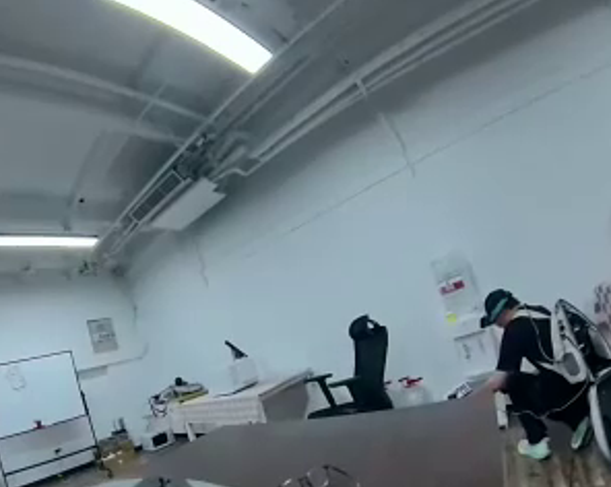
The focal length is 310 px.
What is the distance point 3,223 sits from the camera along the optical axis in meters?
2.322

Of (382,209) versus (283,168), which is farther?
(283,168)

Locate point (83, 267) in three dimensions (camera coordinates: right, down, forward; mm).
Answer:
(-3131, 199, 3773)

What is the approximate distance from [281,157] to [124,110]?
1.649 m

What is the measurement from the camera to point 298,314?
10.504ft

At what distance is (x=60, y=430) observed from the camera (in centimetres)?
263.5

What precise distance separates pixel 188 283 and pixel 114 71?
268.4 cm

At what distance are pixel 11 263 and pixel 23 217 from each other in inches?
35.55

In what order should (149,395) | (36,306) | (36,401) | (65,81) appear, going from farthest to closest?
(149,395)
(36,306)
(36,401)
(65,81)

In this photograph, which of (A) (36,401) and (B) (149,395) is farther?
(B) (149,395)

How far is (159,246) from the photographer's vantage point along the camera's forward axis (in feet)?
14.232

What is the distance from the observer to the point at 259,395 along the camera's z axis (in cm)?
226.0

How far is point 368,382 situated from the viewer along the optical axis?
212.3 cm

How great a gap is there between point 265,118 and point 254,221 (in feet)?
3.565

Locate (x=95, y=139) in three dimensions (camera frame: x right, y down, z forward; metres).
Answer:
(-1.915, -1.157, 2.657)

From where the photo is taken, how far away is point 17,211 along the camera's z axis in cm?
249.8

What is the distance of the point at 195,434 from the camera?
265.5 centimetres

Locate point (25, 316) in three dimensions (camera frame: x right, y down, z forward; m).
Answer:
(-3.613, 0.799, 2.931)

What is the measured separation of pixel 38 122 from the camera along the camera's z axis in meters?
2.105

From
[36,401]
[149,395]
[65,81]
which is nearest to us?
[65,81]

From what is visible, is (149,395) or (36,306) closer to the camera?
(36,306)

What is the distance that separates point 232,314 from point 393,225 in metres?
1.977

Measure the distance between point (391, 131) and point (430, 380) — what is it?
2104 millimetres
